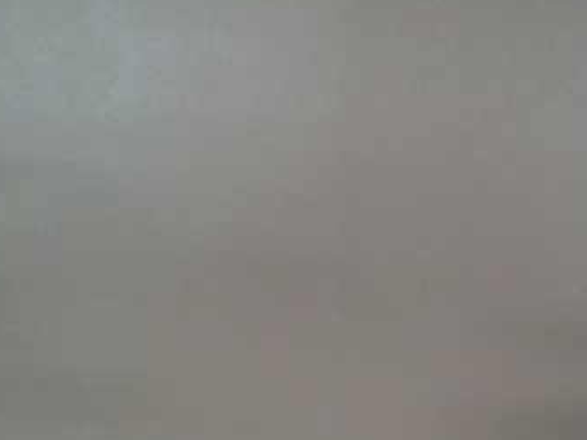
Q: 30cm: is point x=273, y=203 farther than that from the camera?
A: Yes
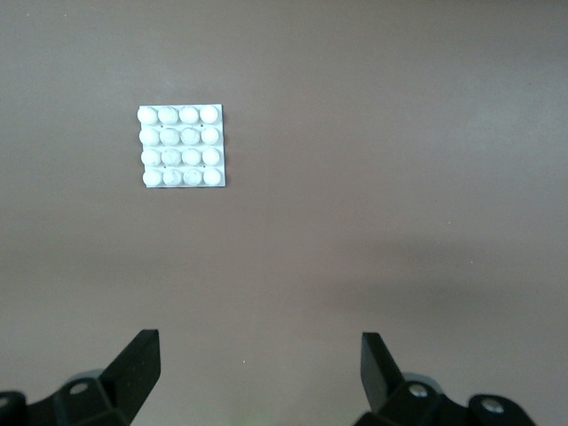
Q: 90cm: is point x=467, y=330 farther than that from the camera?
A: No
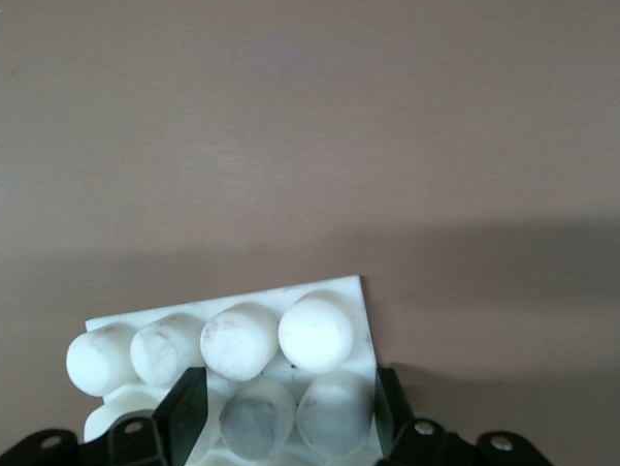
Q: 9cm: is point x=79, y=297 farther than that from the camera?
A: Yes
